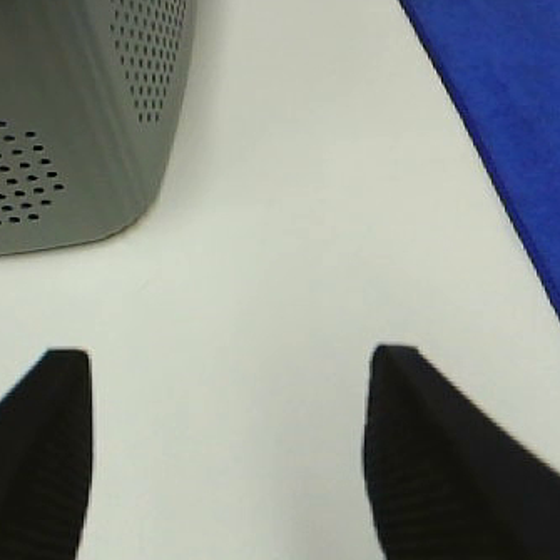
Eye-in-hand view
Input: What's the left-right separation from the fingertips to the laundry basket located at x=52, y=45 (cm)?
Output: left by 7.1 centimetres
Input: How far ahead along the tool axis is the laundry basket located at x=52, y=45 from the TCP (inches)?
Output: approx. 10.1 inches
